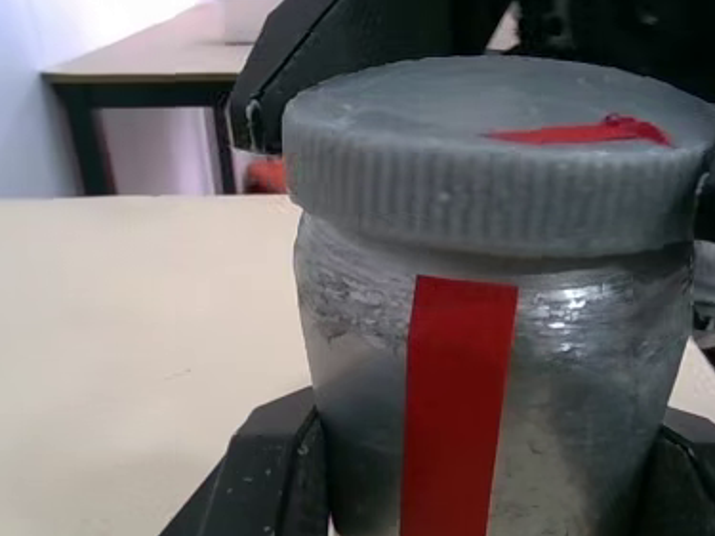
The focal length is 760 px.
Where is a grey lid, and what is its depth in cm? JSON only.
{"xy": [395, 157], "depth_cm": 6.4}
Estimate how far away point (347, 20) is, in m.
0.101
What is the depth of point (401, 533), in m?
0.082
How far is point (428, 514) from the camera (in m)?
0.079
